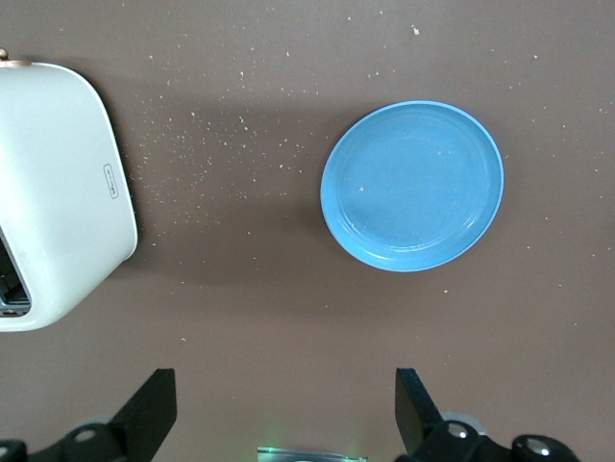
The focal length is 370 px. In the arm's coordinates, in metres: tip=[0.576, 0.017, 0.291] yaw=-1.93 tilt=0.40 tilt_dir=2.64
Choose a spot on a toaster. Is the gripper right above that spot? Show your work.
Toaster: pixel (58, 192)
Spot straight below the gripper: (315, 169)
Error right in the image ≈ -0.219 m
Error up in the image ≈ 0.019 m, ignoring height (the point only appears below the landing spot because of the viewpoint)
Image right, in the arm's axes = (cos(yaw), sin(yaw)) = (cos(-1.93), sin(-1.93)) = (-0.352, -0.936)
Image up, in the arm's axes = (-sin(yaw), cos(yaw)) = (0.936, -0.352)
Move = error right × image right + error up × image up = -0.219 × (-0.352, -0.936) + 0.019 × (0.936, -0.352) = (0.095, 0.198) m
Goal = tip + move = (0.576, 0.017) + (0.095, 0.198) = (0.671, 0.215) m
Distance to move = √(0.095² + 0.198²) = 0.220 m
Lined up (within 0.02 m)? 0.220 ≥ 0.02, so no
